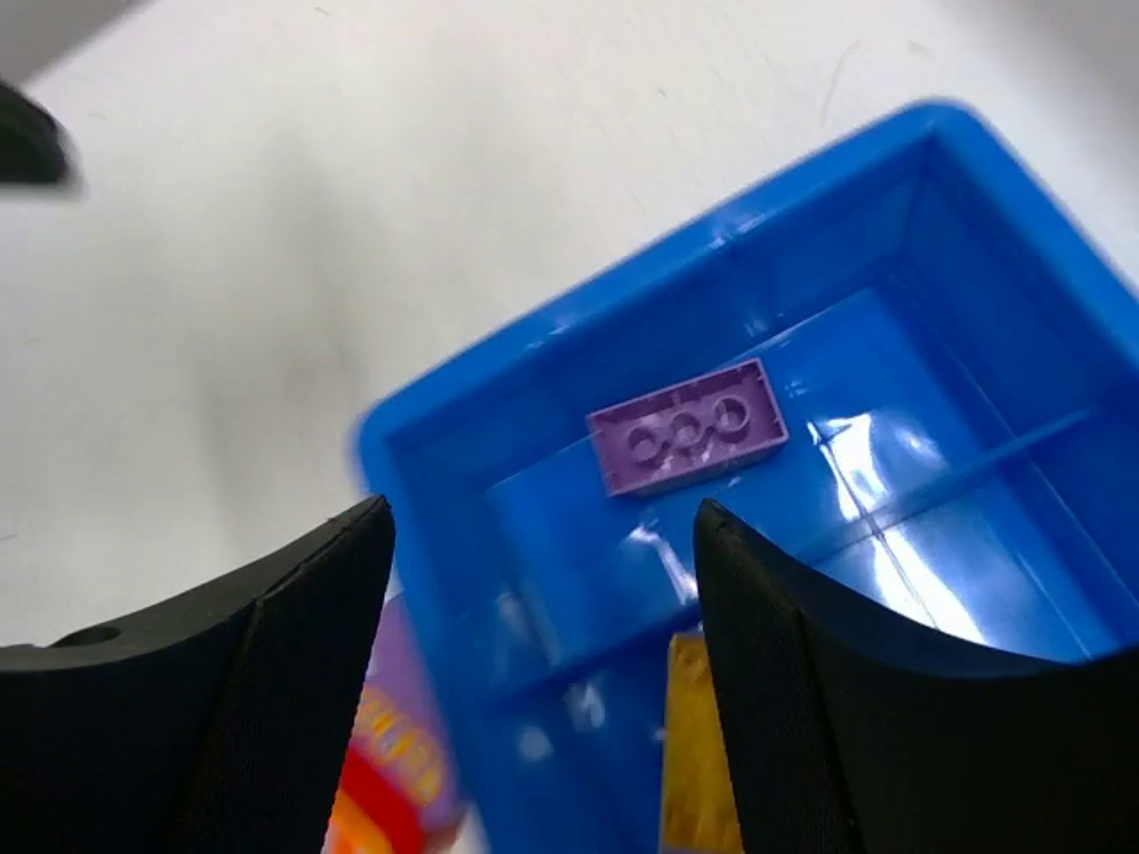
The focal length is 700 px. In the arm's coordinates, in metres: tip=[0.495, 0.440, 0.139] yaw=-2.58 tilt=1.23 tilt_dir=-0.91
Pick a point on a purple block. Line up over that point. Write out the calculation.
Purple block: pixel (698, 427)
Where the gripper would land: (642, 580)
Error right in the picture ~ 0.025 m
Error up in the picture ~ 0.049 m
Picture right, in the arm's axes = (cos(yaw), sin(yaw)) = (cos(-2.58), sin(-2.58)) = (-0.846, -0.533)
Picture up, in the arm's axes = (-sin(yaw), cos(yaw)) = (0.533, -0.846)
Move = error right * picture right + error up * picture up = 0.025 * (-0.846, -0.533) + 0.049 * (0.533, -0.846) = (0.005, -0.055) m
Goal = tip + move = (0.495, 0.440) + (0.005, -0.055) = (0.500, 0.385) m
Length of the move = sqrt(0.005**2 + (-0.055)**2) = 0.055 m
Lined up already (within 0.02 m)? 0.055 >= 0.02, so no
